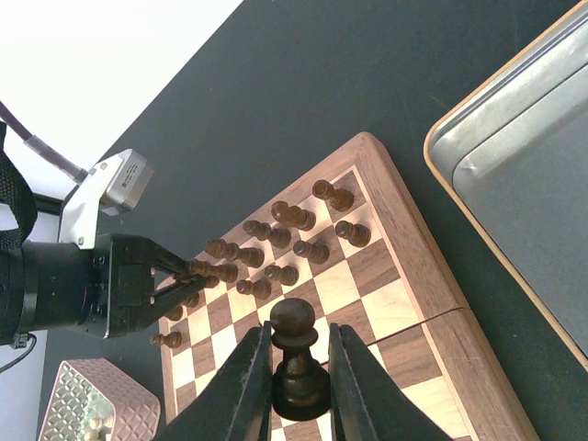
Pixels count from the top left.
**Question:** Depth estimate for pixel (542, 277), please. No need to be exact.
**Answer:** about 20 cm

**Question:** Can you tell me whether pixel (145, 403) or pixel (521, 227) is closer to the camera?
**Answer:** pixel (521, 227)

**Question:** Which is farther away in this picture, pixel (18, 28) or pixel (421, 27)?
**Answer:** pixel (18, 28)

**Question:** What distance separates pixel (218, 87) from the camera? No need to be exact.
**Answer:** about 47 cm

